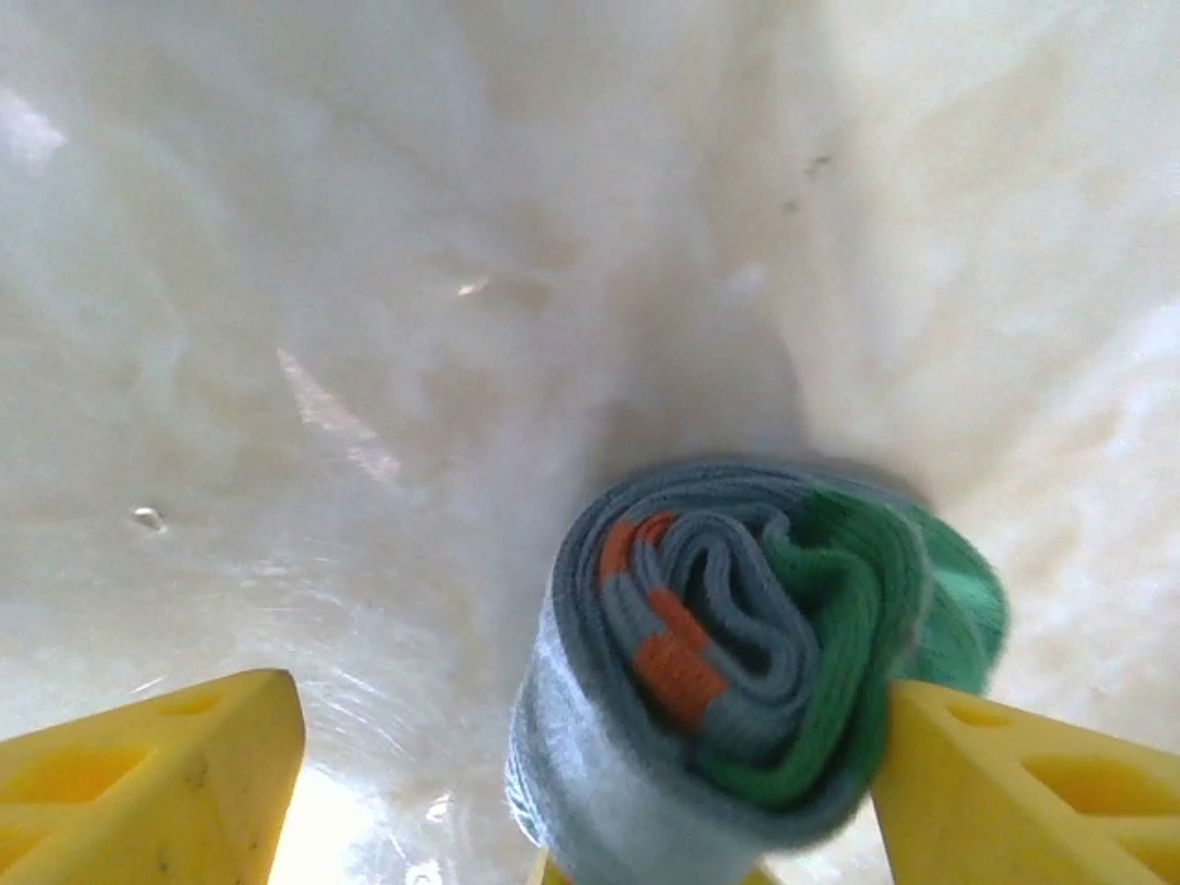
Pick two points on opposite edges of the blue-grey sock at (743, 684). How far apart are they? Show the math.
Actual span ≈ 5.5 cm
Edge pixels: (581, 515), (858, 803)
Span in the image = sqrt((858 - 581)^2 + (803 - 515)^2) = 400 px
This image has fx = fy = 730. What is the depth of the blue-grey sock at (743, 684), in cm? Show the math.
Depth = focal length * actual span / span in the image = 730 * 5.5 / 400 = 10.0 cm
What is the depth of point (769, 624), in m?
0.10
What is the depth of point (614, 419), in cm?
11.5
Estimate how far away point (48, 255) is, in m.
0.08
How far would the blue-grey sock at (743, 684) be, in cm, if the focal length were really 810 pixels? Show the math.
Depth = focal length * actual span / span in the image = 810 * 5.5 / 400 = 11.1 cm
